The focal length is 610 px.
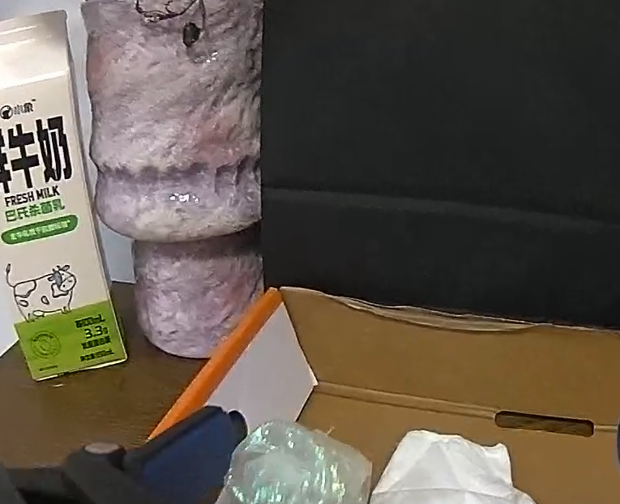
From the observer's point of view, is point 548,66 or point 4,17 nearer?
point 548,66

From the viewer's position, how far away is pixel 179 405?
0.254 meters

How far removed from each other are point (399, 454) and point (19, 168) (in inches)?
10.76

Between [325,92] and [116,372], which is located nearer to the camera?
[325,92]

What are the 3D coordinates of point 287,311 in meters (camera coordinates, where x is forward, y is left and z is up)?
(0.351, 0.014, -0.034)

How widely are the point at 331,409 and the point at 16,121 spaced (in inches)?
10.01

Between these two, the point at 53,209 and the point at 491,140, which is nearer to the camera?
the point at 491,140

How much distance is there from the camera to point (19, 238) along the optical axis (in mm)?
350

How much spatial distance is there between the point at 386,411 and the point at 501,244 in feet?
0.393

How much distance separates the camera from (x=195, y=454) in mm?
122

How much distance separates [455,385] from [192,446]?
24.3cm

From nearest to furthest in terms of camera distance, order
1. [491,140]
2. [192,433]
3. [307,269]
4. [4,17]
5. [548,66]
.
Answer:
[192,433] → [548,66] → [491,140] → [307,269] → [4,17]

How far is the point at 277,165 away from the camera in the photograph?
0.331 meters

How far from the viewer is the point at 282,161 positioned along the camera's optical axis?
1.083ft

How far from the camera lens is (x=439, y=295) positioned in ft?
1.079

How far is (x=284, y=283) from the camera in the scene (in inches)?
14.05

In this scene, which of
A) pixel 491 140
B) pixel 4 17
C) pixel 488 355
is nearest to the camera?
pixel 491 140

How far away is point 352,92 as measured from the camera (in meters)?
0.303

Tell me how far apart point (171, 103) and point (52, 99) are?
0.077 m

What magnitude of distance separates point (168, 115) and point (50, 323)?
16.2cm

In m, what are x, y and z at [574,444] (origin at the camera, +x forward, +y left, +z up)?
(0.307, -0.147, -0.111)

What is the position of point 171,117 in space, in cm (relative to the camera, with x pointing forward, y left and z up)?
(32.6, 7.9, 7.4)

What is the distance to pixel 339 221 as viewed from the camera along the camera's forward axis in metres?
0.331
